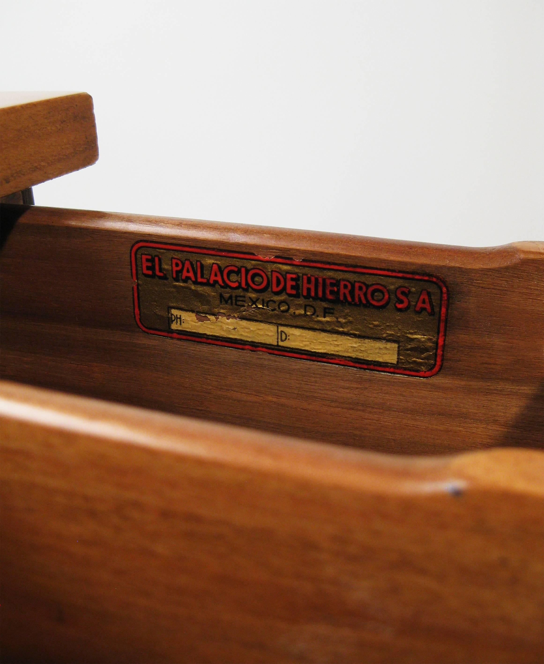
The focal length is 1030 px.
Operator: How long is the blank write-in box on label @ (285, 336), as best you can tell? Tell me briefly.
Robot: Tip to tip, the blank write-in box on label @ (285, 336) measures about 5.4 centimeters.
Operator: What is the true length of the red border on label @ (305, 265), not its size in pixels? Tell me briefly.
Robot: Measured end to end, the red border on label @ (305, 265) is approximately 7.1 centimeters.
